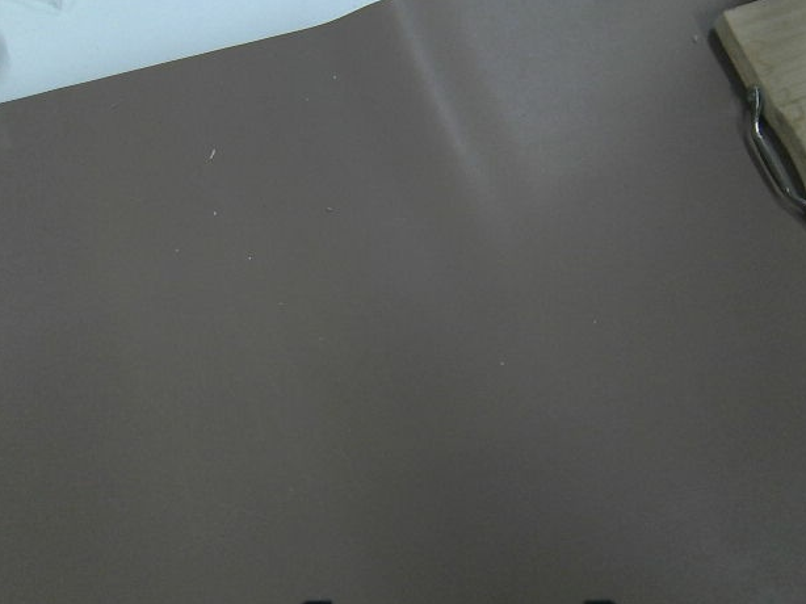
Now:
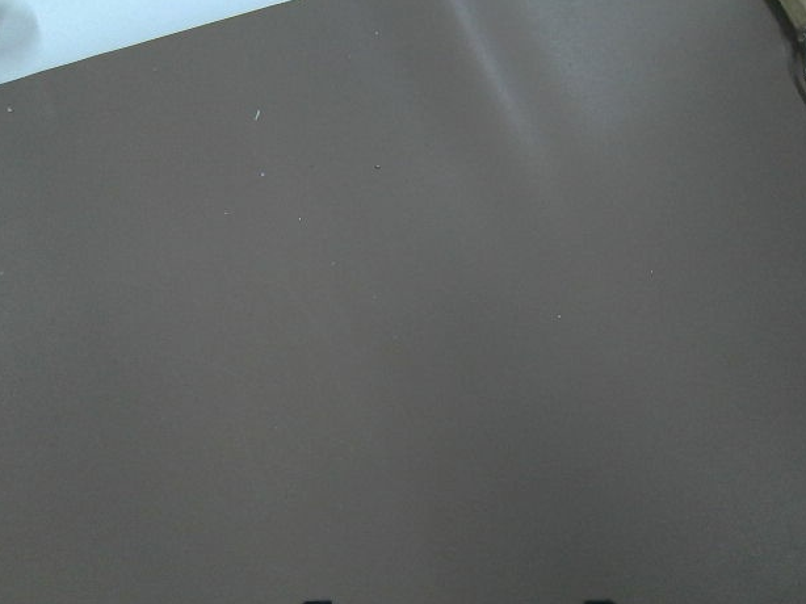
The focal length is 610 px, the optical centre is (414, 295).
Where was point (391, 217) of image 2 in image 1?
[340, 260]
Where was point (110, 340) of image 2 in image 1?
[54, 373]
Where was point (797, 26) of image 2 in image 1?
[747, 86]
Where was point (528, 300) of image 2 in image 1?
[471, 346]
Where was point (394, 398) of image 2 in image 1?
[333, 440]
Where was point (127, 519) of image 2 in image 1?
[61, 553]
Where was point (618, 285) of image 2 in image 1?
[560, 335]
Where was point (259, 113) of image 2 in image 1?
[214, 152]
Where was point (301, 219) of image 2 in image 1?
[250, 259]
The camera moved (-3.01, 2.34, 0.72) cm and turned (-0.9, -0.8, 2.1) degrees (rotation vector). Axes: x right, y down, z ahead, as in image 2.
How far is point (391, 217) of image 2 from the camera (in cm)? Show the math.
In image 1: (340, 260)
Lens distortion: small
Corrected for the turn = (340, 260) rotated by (0.9, 0.8, -2.1) degrees = (347, 253)
Disparity in x = 347 - 391 = -44 px
Pixels from centre = 347 - 414 = -67 px
Depth = (focal length · move right - pixels from centre · move ahead) / disparity = (610 · (-3.01) - (-67) · 0.72) / (-44) = (-1836.1 - (-48.24)) / (-44) = -1787.86 / (-44) = 40.6 cm
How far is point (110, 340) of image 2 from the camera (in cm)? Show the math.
In image 1: (54, 373)
Lens distortion: small
Corrected for the turn = (54, 373) rotated by (0.9, 0.8, -2.1) degrees = (69, 376)
Disparity in x = 69 - 110 = -41 px
Pixels from centre = 69 - 414 = -345 px
Depth = (focal length · move right - pixels from centre · move ahead) / disparity = (610 · (-3.01) - (-345) · 0.72) / (-41) = (-1836.1 - (-248.4)) / (-41) = -1587.7 / (-41) = 38.7 cm
